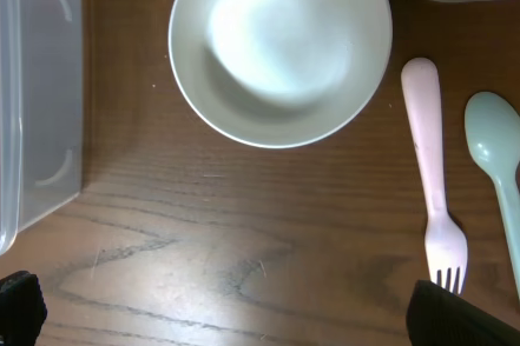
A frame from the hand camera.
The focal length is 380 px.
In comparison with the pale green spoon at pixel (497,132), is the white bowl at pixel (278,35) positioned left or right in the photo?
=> left
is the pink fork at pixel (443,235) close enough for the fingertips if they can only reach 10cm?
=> nope
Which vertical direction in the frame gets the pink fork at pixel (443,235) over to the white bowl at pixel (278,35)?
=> up
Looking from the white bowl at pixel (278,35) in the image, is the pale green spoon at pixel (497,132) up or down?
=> down
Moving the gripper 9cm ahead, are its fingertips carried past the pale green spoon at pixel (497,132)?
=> nope
